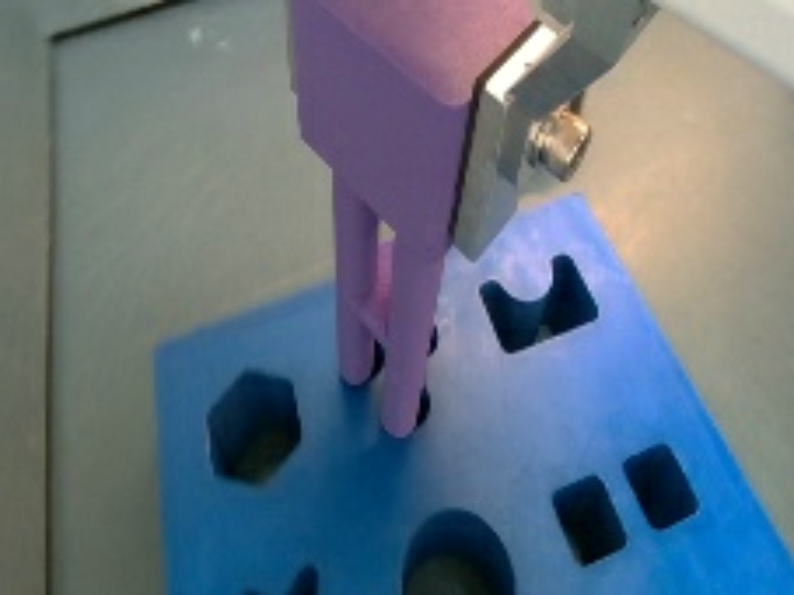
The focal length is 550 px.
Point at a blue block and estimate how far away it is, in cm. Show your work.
Position in the image: (620, 544)
Edges: (159, 444), (722, 444)
Apparent size = 722 - 159 = 563 px
True size ≈ 23.8 cm
Depth = focal length × true size / apparent size = 550 × 23.8 / 563 = 23.3 cm
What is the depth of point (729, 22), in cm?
6.6
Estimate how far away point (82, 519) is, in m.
0.27
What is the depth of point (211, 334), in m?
0.26
